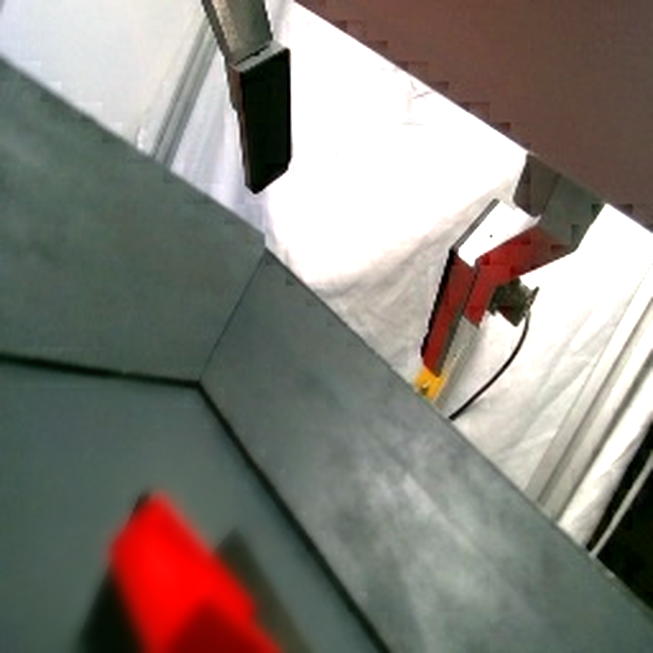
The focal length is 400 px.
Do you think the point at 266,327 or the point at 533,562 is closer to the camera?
the point at 533,562
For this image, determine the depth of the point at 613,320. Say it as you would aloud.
four hundred ninety-eight millimetres
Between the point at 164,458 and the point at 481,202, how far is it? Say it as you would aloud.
four hundred ninety-two millimetres
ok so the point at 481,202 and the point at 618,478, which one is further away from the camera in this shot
the point at 481,202
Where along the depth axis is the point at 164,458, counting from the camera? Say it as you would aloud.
three hundred seventy-nine millimetres
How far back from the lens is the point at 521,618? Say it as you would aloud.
three hundred seventy-one millimetres
